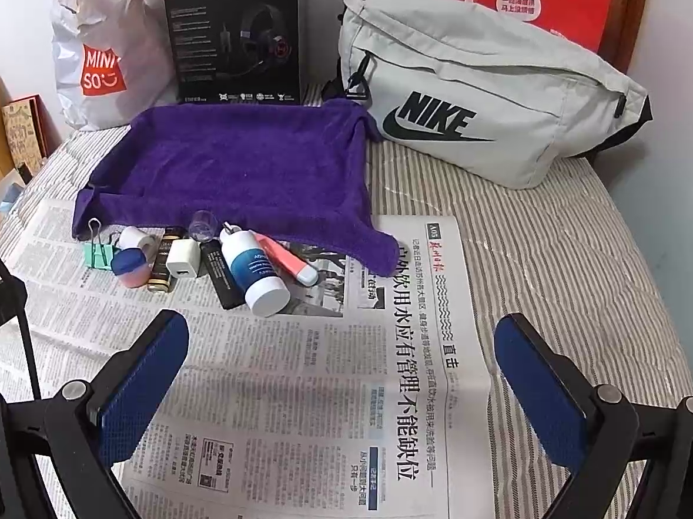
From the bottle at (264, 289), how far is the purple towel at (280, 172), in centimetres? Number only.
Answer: 18.5
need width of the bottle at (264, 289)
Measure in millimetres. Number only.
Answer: 35
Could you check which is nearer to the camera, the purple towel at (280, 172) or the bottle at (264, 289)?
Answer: bottle
